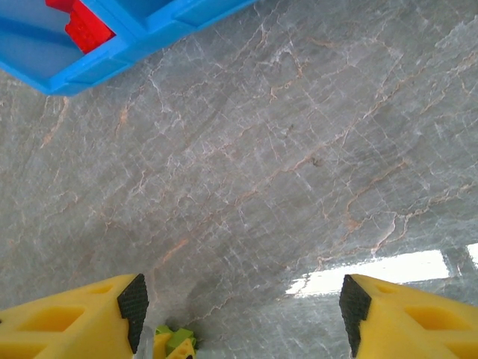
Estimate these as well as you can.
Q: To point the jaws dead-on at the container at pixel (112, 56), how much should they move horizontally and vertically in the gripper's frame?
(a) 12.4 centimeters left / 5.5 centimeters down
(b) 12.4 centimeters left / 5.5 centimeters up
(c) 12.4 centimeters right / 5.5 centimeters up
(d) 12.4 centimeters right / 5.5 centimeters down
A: (b)
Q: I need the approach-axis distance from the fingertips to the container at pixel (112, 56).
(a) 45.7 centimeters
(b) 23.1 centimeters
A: (b)
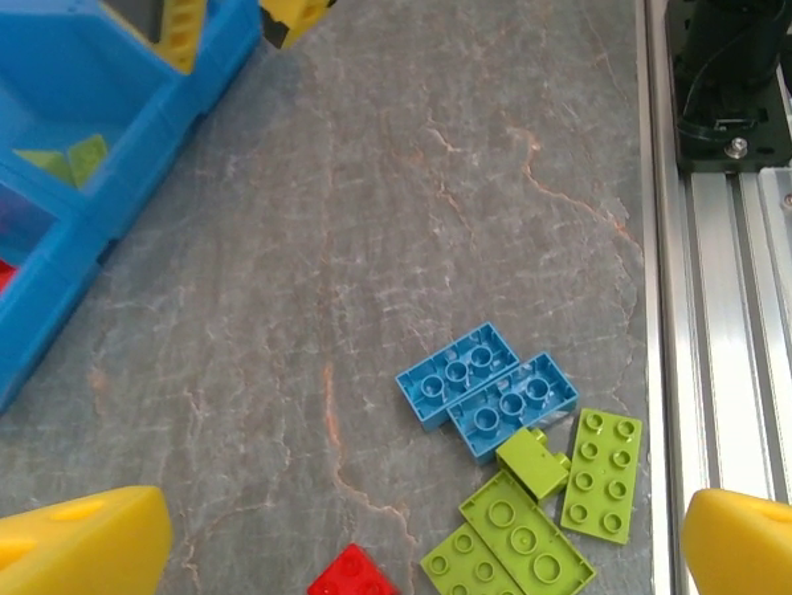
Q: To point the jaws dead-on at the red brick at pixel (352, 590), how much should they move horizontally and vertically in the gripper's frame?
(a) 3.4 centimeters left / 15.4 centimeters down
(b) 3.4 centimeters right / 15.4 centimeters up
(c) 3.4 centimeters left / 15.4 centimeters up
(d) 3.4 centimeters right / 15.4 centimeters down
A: (a)
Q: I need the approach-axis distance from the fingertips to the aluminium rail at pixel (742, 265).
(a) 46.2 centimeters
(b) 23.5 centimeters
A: (b)
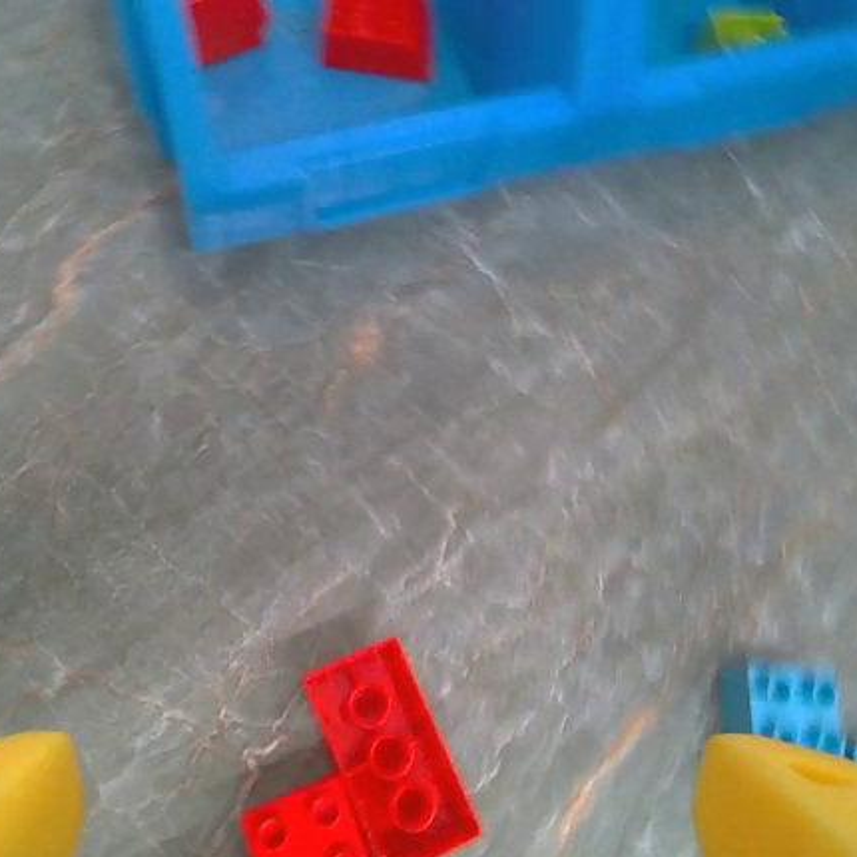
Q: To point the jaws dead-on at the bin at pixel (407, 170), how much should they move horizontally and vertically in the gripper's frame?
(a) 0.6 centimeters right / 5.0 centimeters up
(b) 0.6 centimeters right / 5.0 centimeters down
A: (a)
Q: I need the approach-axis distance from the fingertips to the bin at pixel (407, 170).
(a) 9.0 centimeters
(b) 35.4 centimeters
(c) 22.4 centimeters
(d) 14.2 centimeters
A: (c)
